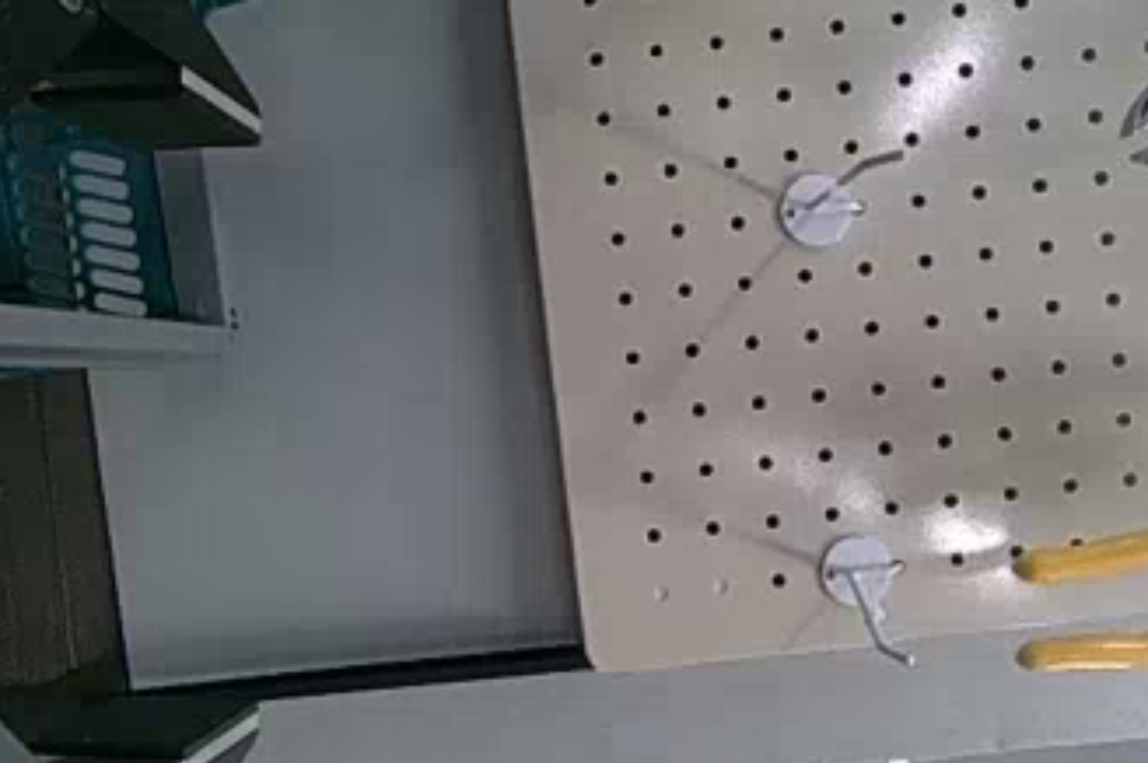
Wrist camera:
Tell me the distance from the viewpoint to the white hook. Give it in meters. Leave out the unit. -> 0.364
